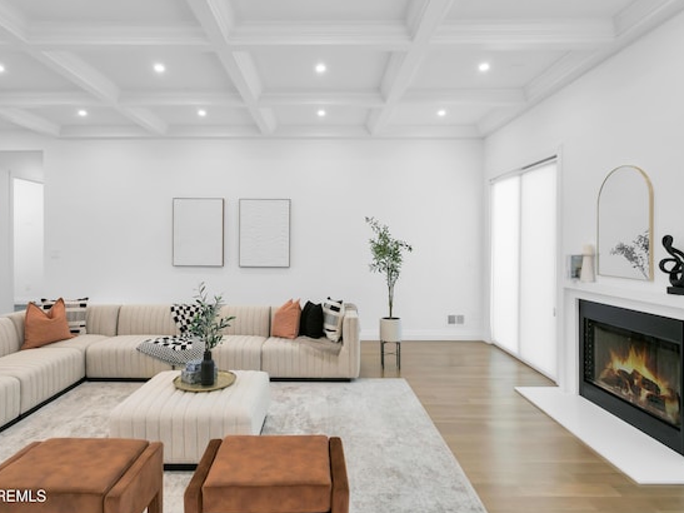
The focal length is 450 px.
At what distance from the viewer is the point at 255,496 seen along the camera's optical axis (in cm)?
176

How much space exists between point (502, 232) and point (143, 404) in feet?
16.4

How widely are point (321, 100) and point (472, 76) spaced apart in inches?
63.3

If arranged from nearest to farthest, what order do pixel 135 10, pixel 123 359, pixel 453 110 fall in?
1. pixel 135 10
2. pixel 123 359
3. pixel 453 110

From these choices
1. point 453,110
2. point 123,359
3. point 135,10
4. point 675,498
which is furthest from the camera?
point 453,110

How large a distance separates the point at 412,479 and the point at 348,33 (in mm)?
3215

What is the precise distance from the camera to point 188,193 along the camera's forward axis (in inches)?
258

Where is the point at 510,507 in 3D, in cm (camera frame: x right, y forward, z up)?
(90, 245, -134)

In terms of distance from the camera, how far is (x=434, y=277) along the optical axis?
6.66m

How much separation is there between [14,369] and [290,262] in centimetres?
371

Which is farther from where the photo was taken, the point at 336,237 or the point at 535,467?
the point at 336,237

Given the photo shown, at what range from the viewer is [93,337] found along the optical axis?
4.80m

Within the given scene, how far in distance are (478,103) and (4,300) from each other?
781cm

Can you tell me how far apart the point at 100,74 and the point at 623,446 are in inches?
221

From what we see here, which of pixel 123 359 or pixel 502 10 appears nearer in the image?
pixel 502 10

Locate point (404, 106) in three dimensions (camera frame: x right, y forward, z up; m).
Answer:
(0.73, 5.33, 1.77)

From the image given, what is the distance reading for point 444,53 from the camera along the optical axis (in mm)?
4109

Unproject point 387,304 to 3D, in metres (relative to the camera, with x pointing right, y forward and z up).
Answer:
(0.65, 6.64, -0.71)

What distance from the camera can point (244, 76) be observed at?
4187 millimetres

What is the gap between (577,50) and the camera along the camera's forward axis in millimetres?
3940

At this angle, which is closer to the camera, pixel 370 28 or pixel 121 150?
pixel 370 28

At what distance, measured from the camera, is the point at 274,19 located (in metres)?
3.43

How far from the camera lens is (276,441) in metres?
2.11
